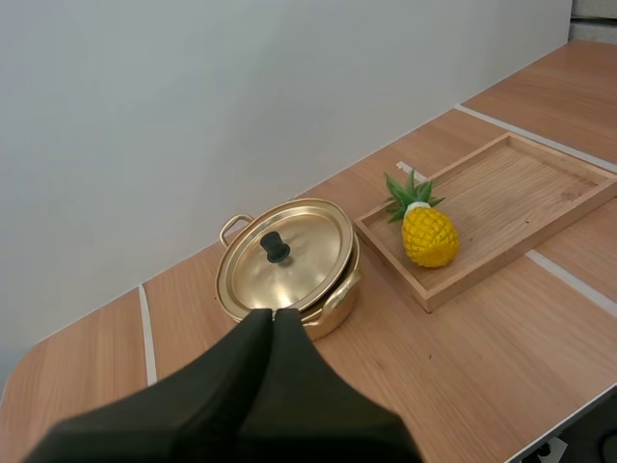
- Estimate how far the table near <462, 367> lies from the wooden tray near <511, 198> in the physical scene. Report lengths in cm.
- 22.7cm
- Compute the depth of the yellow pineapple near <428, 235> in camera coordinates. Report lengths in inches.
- 15.3in
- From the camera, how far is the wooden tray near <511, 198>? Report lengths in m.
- 0.462m
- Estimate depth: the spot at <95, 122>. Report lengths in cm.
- 44.7cm
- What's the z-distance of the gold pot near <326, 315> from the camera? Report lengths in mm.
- 349mm
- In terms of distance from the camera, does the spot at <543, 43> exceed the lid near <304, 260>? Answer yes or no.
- yes
